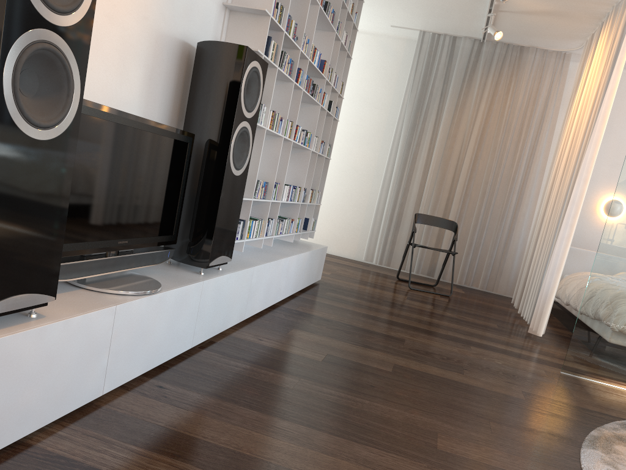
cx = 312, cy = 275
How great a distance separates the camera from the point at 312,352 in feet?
9.06

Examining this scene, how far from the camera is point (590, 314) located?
3.35m

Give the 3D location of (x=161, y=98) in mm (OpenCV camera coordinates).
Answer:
(-650, -762, 2322)

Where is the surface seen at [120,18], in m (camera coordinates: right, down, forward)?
(-0.69, -0.92, 1.94)

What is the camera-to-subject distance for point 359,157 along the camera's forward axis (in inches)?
269

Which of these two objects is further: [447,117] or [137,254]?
[447,117]

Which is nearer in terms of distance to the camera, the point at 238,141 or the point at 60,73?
the point at 60,73

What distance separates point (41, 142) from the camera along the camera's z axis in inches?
50.5

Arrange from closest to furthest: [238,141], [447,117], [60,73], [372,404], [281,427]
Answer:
[60,73]
[281,427]
[372,404]
[238,141]
[447,117]

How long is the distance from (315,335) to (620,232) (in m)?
1.95

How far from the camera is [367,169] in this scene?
22.4 ft

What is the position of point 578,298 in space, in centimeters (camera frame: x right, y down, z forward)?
(229, 20, 468)

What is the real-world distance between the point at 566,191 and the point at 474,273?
1.98 meters

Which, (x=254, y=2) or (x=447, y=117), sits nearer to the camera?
(x=254, y=2)

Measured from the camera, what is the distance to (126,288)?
1.88 metres

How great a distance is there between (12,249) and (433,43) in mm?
5910

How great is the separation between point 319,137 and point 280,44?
1302 mm

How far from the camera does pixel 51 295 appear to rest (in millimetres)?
1449

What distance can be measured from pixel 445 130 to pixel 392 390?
15.0ft

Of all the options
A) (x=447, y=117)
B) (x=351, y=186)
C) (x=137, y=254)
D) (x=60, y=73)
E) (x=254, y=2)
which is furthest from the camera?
(x=351, y=186)

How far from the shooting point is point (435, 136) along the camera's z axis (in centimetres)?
628

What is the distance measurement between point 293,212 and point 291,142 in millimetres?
696

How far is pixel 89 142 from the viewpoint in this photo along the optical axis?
165cm
